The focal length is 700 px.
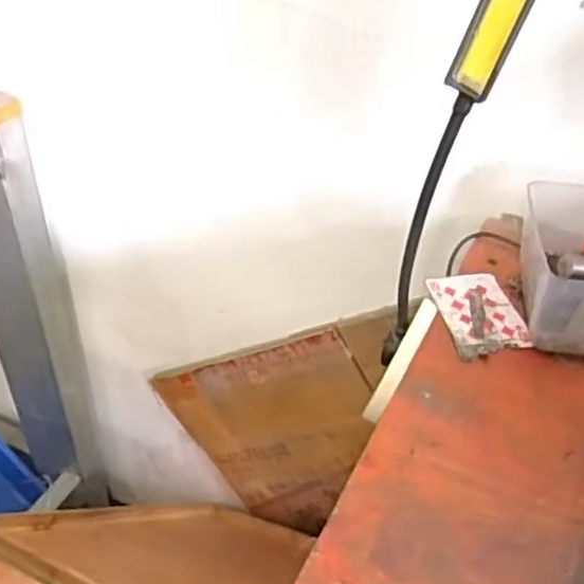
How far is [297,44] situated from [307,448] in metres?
0.472

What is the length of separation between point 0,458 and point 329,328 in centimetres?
71.7

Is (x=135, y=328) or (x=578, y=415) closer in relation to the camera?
(x=578, y=415)

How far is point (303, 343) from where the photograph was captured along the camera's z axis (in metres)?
0.789

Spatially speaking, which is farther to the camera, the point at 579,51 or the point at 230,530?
the point at 230,530

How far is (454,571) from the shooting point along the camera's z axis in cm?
33.5

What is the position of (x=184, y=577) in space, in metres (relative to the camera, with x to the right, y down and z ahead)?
(-0.123, 0.323, 0.745)

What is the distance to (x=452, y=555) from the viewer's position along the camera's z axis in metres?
0.345

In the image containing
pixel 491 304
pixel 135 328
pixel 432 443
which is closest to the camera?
pixel 432 443

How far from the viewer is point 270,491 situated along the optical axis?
38.60 inches

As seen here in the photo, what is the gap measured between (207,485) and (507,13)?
870mm

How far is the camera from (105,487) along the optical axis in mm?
1188

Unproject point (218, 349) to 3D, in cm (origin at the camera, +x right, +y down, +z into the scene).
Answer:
(-9.3, 7.7, 88.7)

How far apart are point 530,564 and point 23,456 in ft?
3.234

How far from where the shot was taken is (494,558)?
34.4 cm

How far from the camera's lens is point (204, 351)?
0.908 m

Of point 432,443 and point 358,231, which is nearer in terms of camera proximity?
point 432,443

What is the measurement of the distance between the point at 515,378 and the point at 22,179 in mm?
605

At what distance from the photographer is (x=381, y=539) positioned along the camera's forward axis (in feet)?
1.144

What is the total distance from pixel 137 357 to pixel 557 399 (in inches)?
25.76

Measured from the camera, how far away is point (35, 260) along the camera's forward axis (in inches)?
34.49

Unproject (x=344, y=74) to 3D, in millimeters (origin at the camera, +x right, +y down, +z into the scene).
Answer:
(46, -184, 661)

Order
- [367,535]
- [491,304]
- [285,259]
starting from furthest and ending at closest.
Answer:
[285,259]
[491,304]
[367,535]
